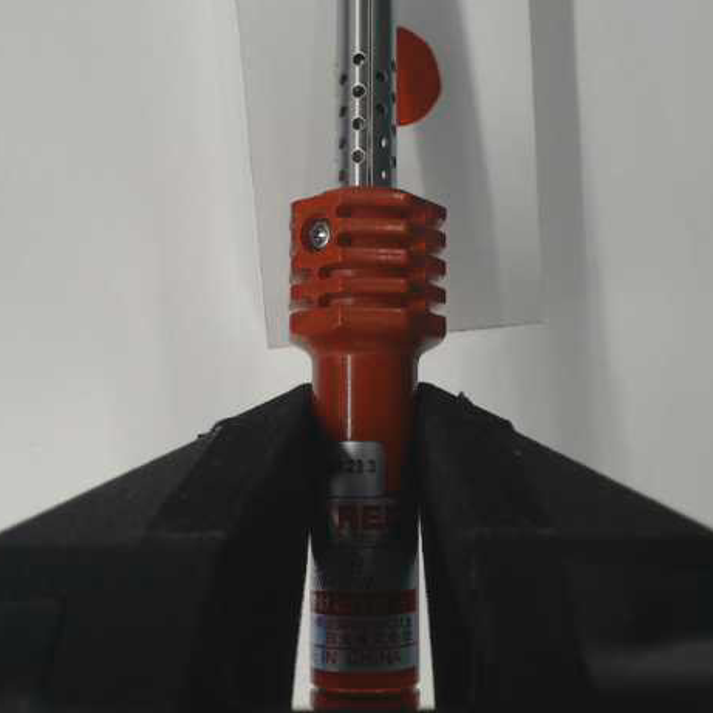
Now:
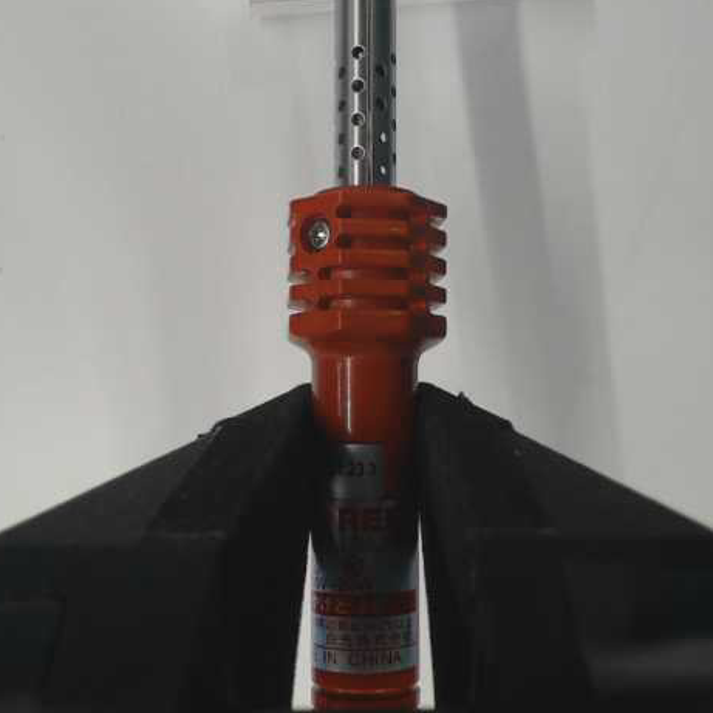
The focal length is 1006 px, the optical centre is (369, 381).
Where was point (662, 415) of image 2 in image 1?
hidden
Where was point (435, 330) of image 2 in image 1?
on the gripper
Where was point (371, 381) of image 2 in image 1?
moved
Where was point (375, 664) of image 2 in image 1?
moved
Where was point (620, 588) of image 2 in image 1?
on the gripper
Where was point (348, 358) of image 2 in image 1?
moved
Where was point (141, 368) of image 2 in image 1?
hidden
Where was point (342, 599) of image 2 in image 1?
moved
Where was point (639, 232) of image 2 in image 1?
hidden
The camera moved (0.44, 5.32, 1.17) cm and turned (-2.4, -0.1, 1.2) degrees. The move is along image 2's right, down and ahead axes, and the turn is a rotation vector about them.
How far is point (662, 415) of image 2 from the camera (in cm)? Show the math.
Match in image 1: hidden, so can't triangulate
Estimated depth ≈ 22.2 cm
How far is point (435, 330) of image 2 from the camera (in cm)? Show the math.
Match in image 1: it moves with the camera, so can't triangulate
Estimated depth ≈ 15.3 cm
